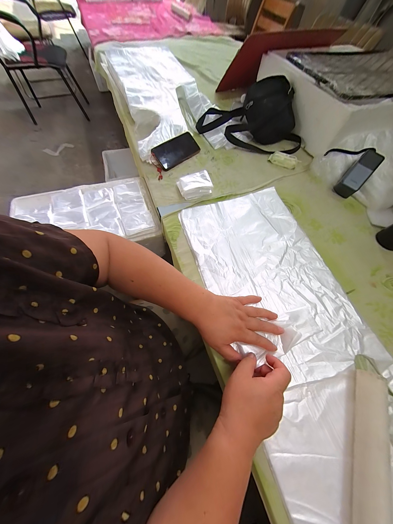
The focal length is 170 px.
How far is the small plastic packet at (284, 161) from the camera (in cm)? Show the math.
Endpoints: (269, 156), (297, 164)
Actual span: about 10.0 cm
Apparent span = sqrt((297 - 269)^2 + (164 - 156)^2) = 29 px
Depth = focal length * actual span / apparent span = 170 * 10.0 / 29 = 58.6 cm
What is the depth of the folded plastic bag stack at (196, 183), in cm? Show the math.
Endpoints: (179, 191), (211, 181)
Actual span: about 10.1 cm
Apparent span = sqrt((211 - 179)^2 + (191 - 181)^2) = 34 px
Depth = focal length * actual span / apparent span = 170 * 10.1 / 34 = 50.5 cm
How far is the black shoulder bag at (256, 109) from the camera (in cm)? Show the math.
Endpoints: (195, 125), (295, 125)
Actual span: about 35.2 cm
Apparent span = 295 - 195 = 100 px
Depth = focal length * actual span / apparent span = 170 * 35.2 / 100 = 59.8 cm
